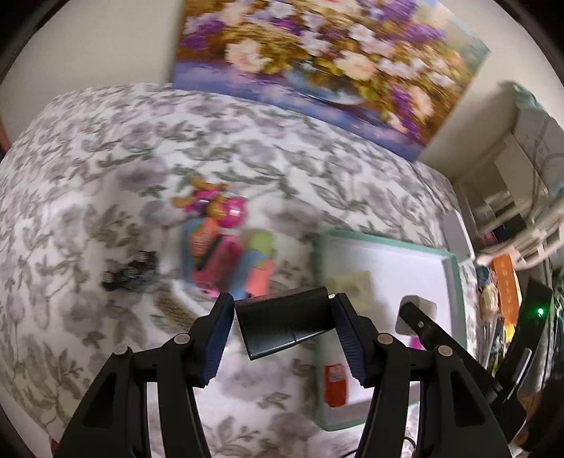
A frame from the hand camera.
I want to know how far the toy car seen at (130,273) is from the gold patterned box seen at (173,307). No need to be exact. Tell me briefly.
Answer:
About 6 cm apart.
What is the distance between the camera and the floral tablecloth seen at (106,148)? No need to be exact. Tell me briefly.
Answer:
Roughly 24 cm from the viewpoint.
From where the camera sits, does the toy car seen at (130,273) lie nearer than the spot at pixel (397,346)?
Answer:
No
Of the gold patterned box seen at (173,307) and the spot at pixel (235,141), which lies nearer to the camera? Tell me briefly.
Answer:
Closer: the gold patterned box seen at (173,307)
